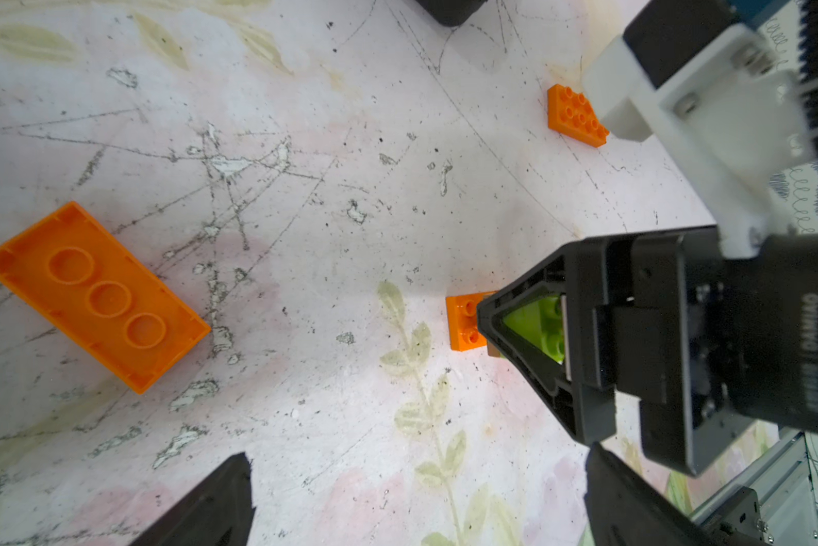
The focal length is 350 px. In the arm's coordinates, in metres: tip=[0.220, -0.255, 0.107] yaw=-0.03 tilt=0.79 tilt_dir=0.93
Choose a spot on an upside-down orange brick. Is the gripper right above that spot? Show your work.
Upside-down orange brick: pixel (93, 297)
Going straight down, the gripper lands at: (326, 410)
Error right in the image ≈ -0.091 m
Error up in the image ≈ 0.048 m
Image right, in the arm's axes = (cos(yaw), sin(yaw)) = (cos(-0.03), sin(-0.03)) = (1.000, -0.030)
Image up, in the arm's axes = (-sin(yaw), cos(yaw)) = (0.030, 1.000)
Move = error right × image right + error up × image up = -0.091 × (1.000, -0.030) + 0.048 × (0.030, 1.000) = (-0.090, 0.051) m
Goal = tip + move = (0.220, -0.255) + (-0.090, 0.051) = (0.130, -0.204) m
Length of the move = √((-0.090)² + 0.051²) = 0.103 m
Lined up (within 0.02 m)? 0.103 ≥ 0.02, so no
